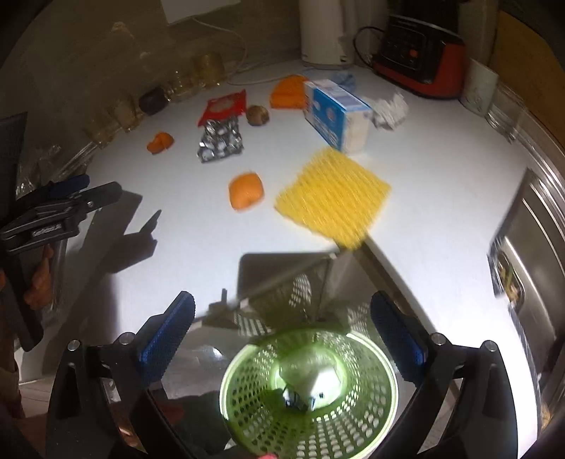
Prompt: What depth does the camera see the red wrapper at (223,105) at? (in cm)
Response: 36.1 centimeters

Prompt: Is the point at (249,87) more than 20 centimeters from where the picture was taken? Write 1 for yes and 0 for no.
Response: 1

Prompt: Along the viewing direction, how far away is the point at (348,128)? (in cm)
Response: 21.8 centimeters

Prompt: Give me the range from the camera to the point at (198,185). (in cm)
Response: 25.7 centimeters

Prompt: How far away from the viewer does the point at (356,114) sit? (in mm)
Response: 205 millimeters

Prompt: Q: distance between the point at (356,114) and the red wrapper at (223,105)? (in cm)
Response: 27.6 centimeters

